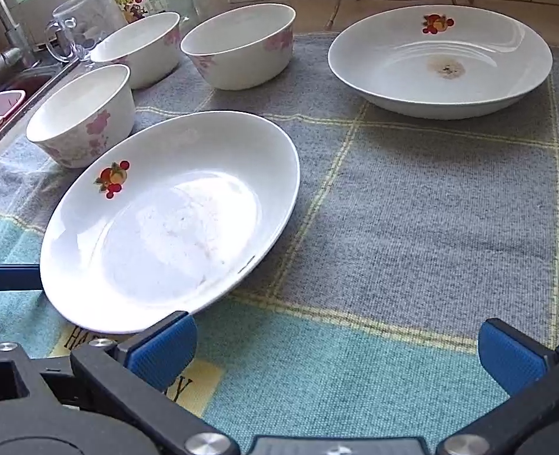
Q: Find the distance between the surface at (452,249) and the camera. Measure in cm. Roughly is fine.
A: I'd say 22 centimetres.
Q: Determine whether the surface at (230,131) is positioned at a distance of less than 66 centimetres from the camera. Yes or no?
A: yes
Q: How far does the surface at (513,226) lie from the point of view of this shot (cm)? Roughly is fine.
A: I'd say 22 centimetres.
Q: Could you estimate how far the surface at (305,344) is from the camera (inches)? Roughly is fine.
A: The surface at (305,344) sits about 8 inches away.
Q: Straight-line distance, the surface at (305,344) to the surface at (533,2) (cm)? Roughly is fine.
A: Best guess: 48 centimetres.
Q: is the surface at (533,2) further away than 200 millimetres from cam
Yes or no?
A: yes
